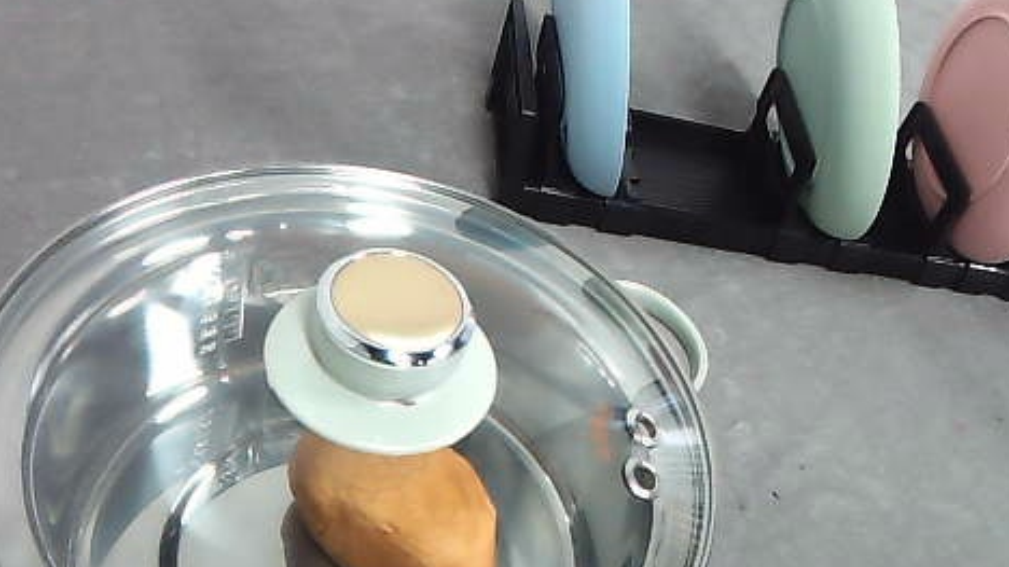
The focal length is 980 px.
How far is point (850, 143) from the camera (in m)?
0.600
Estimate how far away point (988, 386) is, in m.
0.673
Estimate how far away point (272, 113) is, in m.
0.623
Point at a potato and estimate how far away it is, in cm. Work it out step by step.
Position in the image: (408, 524)
Edge pixels: (303, 519), (494, 540)
Apparent size = √((494 - 303)² + (540 - 519)²) = 192 px
Actual size ≈ 7.3 cm
Depth = focal length × actual size / apparent size = 980 × 7.3 / 192 = 37.3 cm
